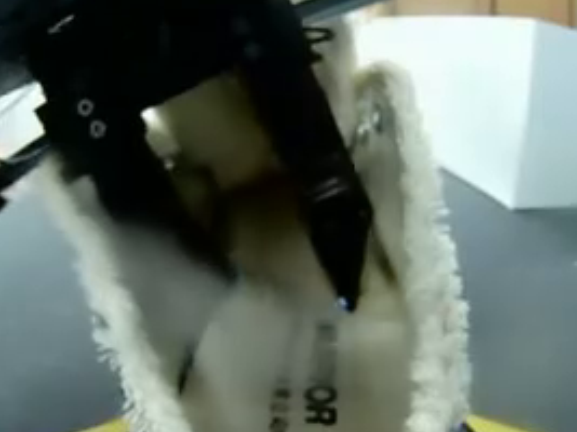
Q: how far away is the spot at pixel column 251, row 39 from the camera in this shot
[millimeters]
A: I'd estimate 111 millimeters.
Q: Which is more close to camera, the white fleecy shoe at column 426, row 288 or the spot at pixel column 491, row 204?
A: Going with the white fleecy shoe at column 426, row 288.
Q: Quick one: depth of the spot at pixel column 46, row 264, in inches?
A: The spot at pixel column 46, row 264 sits about 9.4 inches away.
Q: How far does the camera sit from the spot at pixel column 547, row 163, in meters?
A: Its depth is about 0.308 meters.
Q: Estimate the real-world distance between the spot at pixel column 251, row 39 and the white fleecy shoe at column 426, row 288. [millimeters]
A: The distance is about 74 millimeters.
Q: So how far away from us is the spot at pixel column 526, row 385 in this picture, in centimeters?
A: Estimated at 14.5 centimeters.
